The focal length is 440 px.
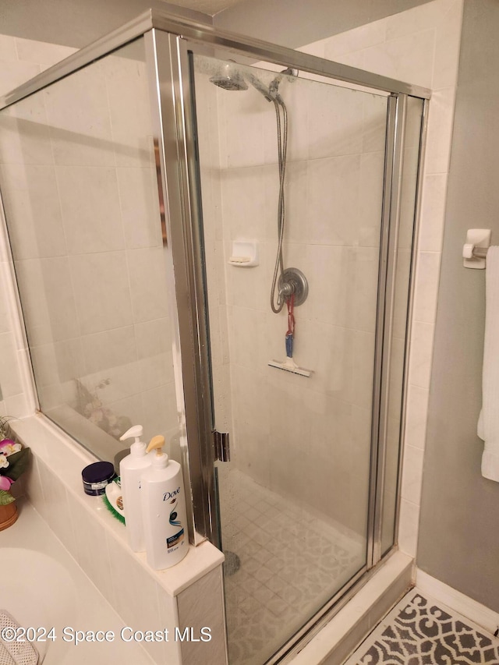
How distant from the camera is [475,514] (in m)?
1.41

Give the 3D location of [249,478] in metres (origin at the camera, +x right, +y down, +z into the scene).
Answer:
(0.00, 0.43, 1.31)

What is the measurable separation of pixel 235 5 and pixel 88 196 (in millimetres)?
1107

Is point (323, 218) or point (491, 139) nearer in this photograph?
point (491, 139)

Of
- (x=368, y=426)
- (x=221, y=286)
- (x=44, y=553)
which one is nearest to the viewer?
(x=221, y=286)

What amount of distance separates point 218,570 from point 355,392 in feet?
2.59

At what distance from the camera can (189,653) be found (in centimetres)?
91

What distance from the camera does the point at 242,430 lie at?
1.34 meters

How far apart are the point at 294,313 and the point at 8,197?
39.7 inches

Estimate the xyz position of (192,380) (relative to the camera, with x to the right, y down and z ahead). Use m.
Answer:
(-0.11, 0.10, 0.89)

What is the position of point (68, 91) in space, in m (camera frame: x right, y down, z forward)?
(-0.45, -0.60, 1.09)

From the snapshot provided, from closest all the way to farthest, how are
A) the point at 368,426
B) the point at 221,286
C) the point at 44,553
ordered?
the point at 221,286 → the point at 44,553 → the point at 368,426

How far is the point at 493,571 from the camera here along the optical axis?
1.41 m

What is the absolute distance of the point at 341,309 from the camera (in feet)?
4.91

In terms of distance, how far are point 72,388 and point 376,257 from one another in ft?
3.49

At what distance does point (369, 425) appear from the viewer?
1.51 meters

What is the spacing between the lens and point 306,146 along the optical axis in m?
1.39

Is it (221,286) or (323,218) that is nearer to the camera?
(221,286)

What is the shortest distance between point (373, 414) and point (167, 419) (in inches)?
31.4

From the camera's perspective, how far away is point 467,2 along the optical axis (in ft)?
3.67

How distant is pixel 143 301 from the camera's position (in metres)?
1.08

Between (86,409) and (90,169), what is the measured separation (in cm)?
72
